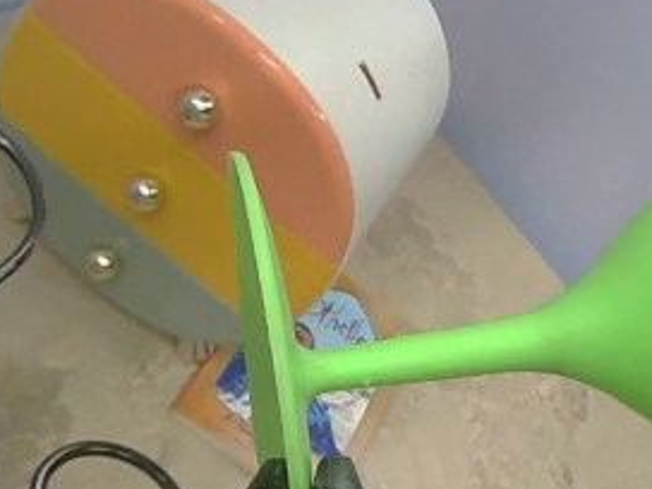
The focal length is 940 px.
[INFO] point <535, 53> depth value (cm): 88.8
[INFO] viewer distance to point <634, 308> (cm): 14.8
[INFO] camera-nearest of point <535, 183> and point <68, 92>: point <68, 92>
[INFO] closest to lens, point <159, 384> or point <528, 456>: point <159, 384>
